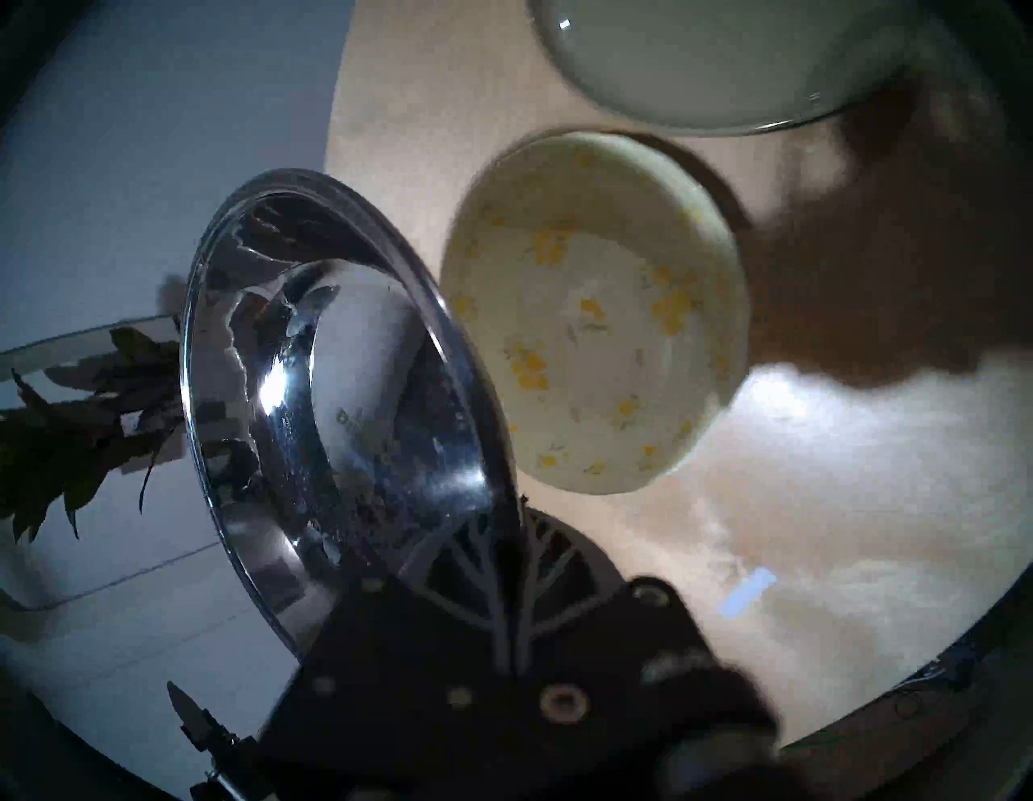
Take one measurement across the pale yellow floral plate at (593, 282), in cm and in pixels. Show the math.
True size ≈ 17.1 cm
Edge pixels: (535, 140), (675, 467)
Apparent size = √((675 - 535)² + (467 - 140)²) = 356 px
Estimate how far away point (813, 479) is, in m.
0.168
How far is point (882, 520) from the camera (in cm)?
14.9
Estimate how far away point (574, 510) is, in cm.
27.0
